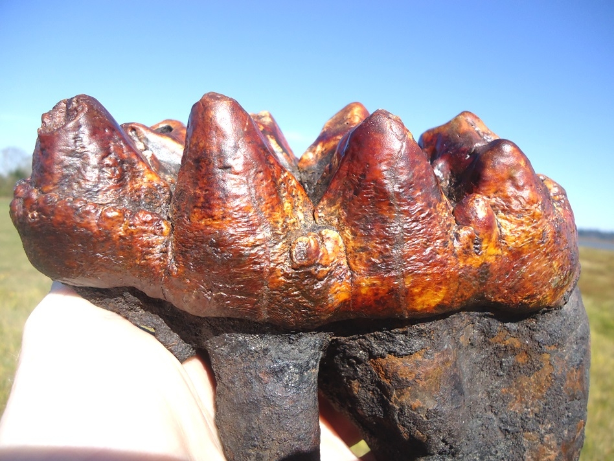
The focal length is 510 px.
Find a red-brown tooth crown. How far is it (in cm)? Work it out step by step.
Position in the image: (279, 229)
Edges: (15, 198), (574, 237)
Span in the image = √((574 - 15)² + (237 - 198)²) = 560 px
True span ≈ 17.0 cm
Depth = focal length · true span / span in the image = 510 · 17.0 / 560 = 15.5 cm
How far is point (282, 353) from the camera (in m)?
0.164
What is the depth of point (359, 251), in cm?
15.4
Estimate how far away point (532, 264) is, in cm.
16.4
